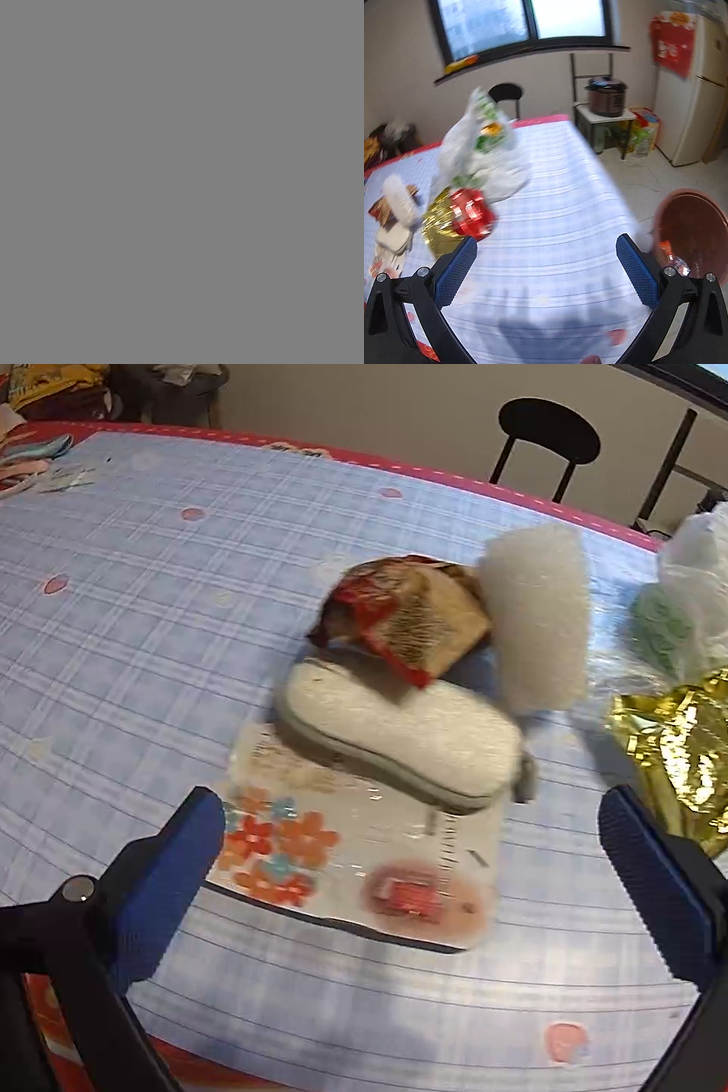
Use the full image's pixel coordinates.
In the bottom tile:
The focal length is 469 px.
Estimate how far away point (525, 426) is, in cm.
96.6
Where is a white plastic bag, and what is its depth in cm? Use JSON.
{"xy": [716, 578], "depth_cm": 30.9}
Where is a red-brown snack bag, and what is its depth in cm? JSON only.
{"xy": [413, 614], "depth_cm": 27.9}
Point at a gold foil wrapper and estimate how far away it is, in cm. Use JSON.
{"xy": [706, 751], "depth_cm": 26.7}
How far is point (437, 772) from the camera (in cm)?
26.3
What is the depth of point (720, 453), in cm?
121.4
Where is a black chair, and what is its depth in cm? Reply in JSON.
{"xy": [546, 435], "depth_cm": 95.5}
